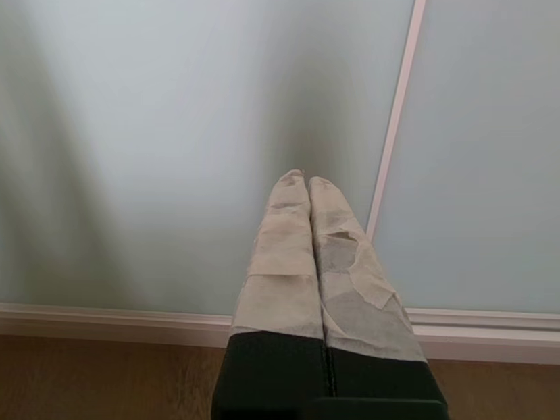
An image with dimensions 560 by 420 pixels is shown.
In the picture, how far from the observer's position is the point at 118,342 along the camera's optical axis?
0.878m

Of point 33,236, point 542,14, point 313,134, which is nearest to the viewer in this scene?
point 542,14

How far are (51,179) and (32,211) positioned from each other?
0.084 m

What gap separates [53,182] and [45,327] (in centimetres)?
37.3

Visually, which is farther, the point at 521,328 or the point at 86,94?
the point at 521,328

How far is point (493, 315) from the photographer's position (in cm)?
80.6

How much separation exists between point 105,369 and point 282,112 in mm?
616

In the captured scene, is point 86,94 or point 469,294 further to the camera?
point 469,294

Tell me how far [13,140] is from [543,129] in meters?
0.719

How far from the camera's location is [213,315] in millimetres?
845

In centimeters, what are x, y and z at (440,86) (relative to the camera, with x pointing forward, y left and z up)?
(53.5, -19.4, 14.9)

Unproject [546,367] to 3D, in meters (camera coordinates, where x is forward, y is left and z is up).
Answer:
(0.846, -0.510, -0.303)

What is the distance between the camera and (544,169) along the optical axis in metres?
0.601

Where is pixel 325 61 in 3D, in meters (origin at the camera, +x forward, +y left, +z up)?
(0.523, -0.054, 0.177)

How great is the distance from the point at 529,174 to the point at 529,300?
28.3 centimetres

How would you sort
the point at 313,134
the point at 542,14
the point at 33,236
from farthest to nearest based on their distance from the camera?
the point at 33,236
the point at 313,134
the point at 542,14

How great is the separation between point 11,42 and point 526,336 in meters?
0.941

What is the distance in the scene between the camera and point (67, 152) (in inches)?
24.51

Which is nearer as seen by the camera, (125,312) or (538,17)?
(538,17)

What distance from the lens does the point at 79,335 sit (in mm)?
870

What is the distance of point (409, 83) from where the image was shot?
0.535m

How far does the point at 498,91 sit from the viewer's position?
53.5cm

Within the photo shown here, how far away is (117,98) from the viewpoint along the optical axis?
1.854ft
